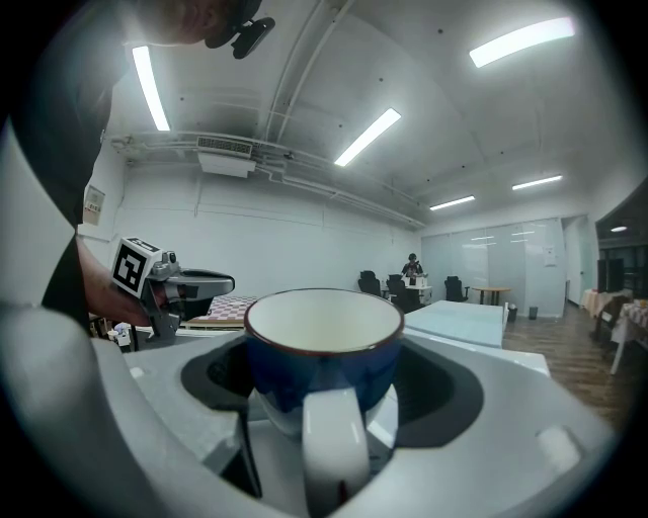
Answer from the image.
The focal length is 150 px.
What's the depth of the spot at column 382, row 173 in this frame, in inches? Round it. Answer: Roughly 152 inches from the viewpoint.
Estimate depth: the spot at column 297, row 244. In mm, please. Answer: Looks like 3295 millimetres.
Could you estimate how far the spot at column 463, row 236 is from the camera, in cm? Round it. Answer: I'd say 392 centimetres.
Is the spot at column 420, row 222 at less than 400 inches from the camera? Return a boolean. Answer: true
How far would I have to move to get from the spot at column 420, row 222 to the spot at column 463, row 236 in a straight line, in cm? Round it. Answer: Straight line: 151 centimetres.
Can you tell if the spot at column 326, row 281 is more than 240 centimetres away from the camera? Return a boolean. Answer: true
